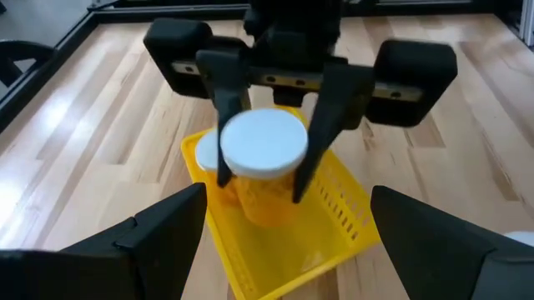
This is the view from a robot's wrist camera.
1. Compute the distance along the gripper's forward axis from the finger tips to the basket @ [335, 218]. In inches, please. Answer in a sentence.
The basket @ [335, 218] lies ahead of the gripper tips, along the gripper axis, by 4.4 inches.
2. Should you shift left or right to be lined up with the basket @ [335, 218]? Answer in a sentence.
In this image, the basket @ [335, 218] sits on the gripper's right.
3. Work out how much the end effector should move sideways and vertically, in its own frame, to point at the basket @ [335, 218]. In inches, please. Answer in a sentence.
The sideways and vertical offset from the gripper's axis to the basket @ [335, 218] is 1.9 inches to the right and 3.3 inches down.
